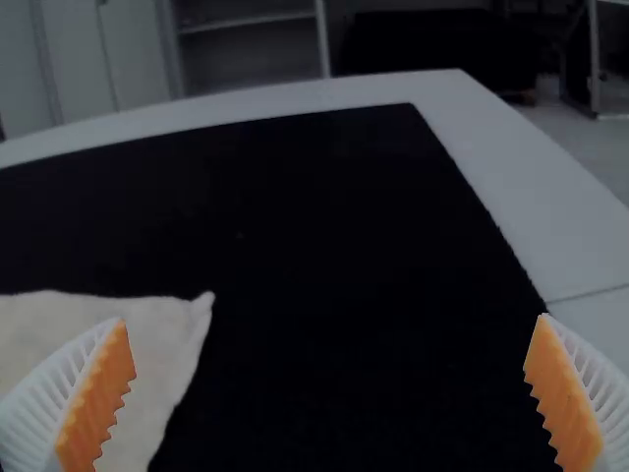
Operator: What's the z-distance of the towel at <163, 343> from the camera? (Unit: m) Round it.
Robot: about 0.40 m
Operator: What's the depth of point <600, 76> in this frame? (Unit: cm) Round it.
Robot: about 361 cm
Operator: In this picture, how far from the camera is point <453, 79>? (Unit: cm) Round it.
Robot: about 103 cm
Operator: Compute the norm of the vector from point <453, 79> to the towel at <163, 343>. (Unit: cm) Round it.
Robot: about 85 cm
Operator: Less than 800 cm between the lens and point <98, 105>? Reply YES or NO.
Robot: YES
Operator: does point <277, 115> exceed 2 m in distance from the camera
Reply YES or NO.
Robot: NO
